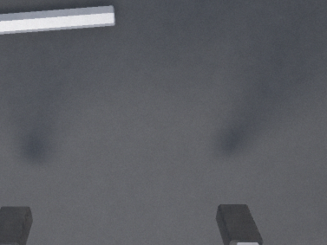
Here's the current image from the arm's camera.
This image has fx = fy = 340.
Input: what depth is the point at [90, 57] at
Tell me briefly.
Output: I'd say 0.110 m.
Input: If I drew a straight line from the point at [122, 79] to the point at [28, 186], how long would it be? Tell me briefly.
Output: My estimate is 0.063 m.
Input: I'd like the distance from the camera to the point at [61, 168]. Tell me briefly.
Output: It's 0.133 m away.
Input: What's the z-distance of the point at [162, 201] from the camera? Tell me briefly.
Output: 0.150 m from the camera.
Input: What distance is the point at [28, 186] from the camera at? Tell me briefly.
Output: It's roughly 0.135 m from the lens.
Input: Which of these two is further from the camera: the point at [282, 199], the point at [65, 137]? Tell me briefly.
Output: The point at [282, 199].
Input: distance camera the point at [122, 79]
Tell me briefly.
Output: Maybe 0.116 m.
